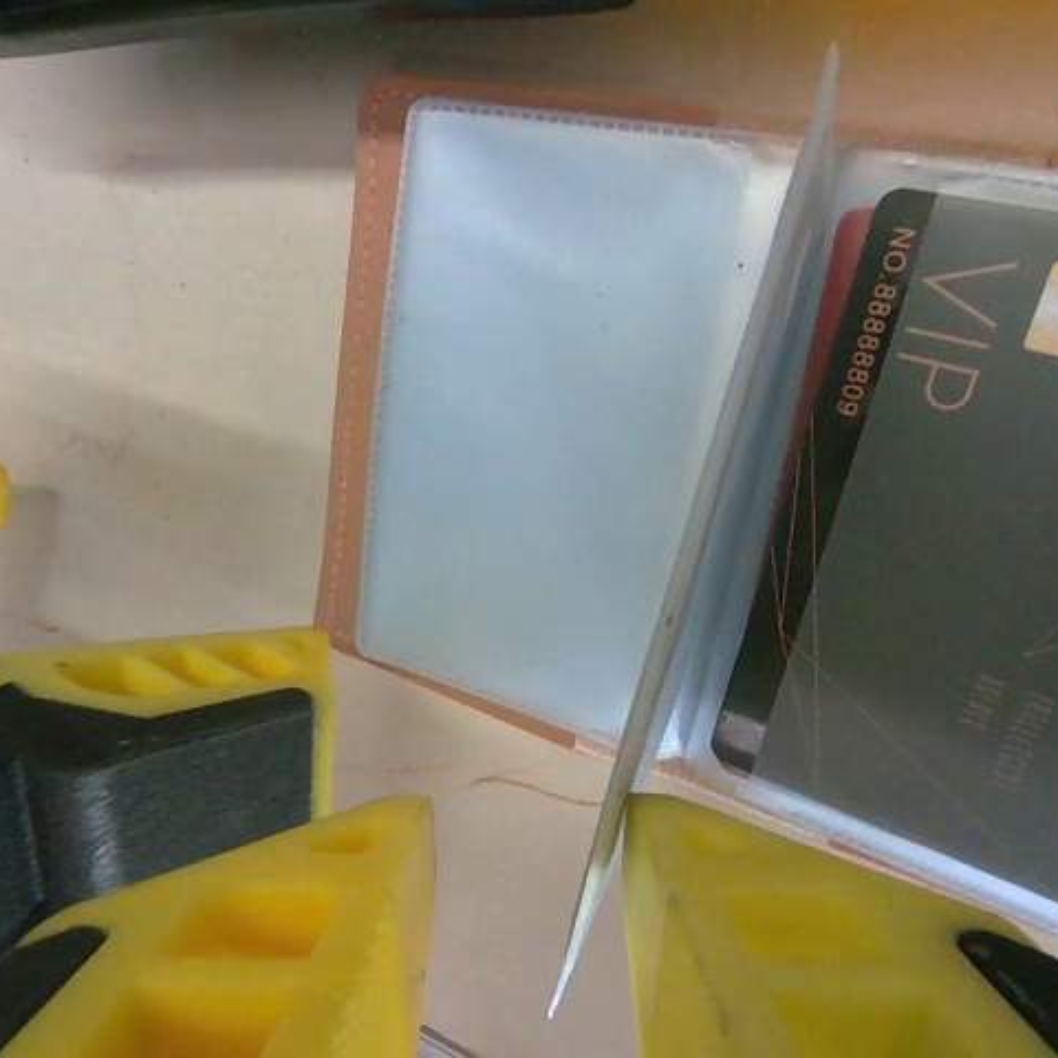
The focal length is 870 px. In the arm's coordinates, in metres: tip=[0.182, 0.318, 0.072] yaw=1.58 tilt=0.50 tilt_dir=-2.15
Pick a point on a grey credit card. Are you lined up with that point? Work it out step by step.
Grey credit card: at (990, 618)
Where the gripper would land: (652, 693)
Gap right in the picture ≈ 0.045 m
Gap up in the picture ≈ 0.017 m
Picture right, in the arm's axes = (cos(yaw), sin(yaw)) = (cos(1.58), sin(1.58)) = (-0.009, 1.000)
Picture up, in the arm's axes = (-sin(yaw), cos(yaw)) = (-1.000, -0.009)
Move = gap right × picture right + gap up × picture up = 0.045 × (-0.009, 1.000) + 0.017 × (-1.000, -0.009) = (-0.017, 0.045) m
Goal = tip + move = (0.182, 0.318) + (-0.017, 0.045) = (0.165, 0.363) m
Distance to move = √((-0.017)² + 0.045²) = 0.048 m
Lined up (within 0.02 m)? 0.048 ≥ 0.02, so no
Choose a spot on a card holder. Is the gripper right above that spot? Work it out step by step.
Card holder: at (563, 254)
Where the gripper would land: (652, 693)
Gap right in the picture ≈ -0.017 m
Gap up in the picture ≈ 0.066 m
Picture right, in the arm's axes = (cos(yaw), sin(yaw)) = (cos(1.58), sin(1.58)) = (-0.009, 1.000)
Picture up, in the arm's axes = (-sin(yaw), cos(yaw)) = (-1.000, -0.009)
Move = gap right × picture right + gap up × picture up = -0.017 × (-0.009, 1.000) + 0.066 × (-1.000, -0.009) = (-0.066, -0.018) m
Goal = tip + move = (0.182, 0.318) + (-0.066, -0.018) = (0.116, 0.300) m
Distance to move = √((-0.066)² + (-0.018)²) = 0.068 m
Lined up (within 0.02 m)? 0.068 ≥ 0.02, so no
